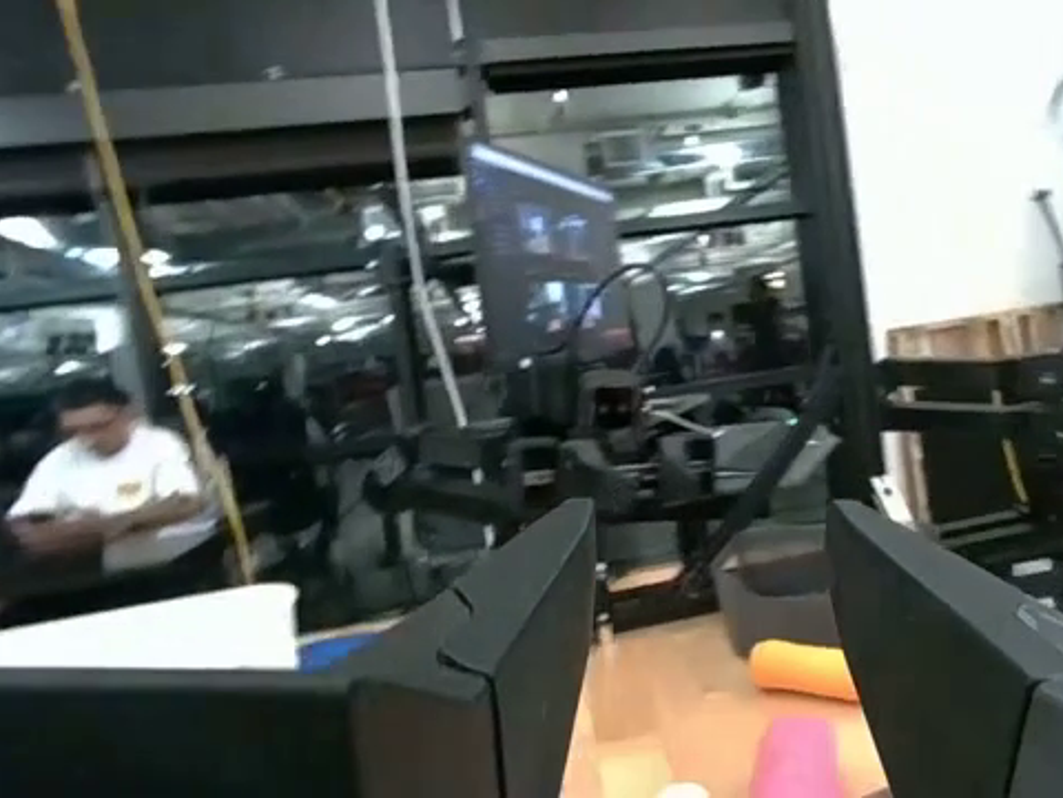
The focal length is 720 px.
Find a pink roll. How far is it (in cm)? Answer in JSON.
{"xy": [796, 765], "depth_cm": 41.5}
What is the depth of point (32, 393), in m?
2.21
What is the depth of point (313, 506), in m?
2.42
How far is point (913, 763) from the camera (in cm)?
7.8
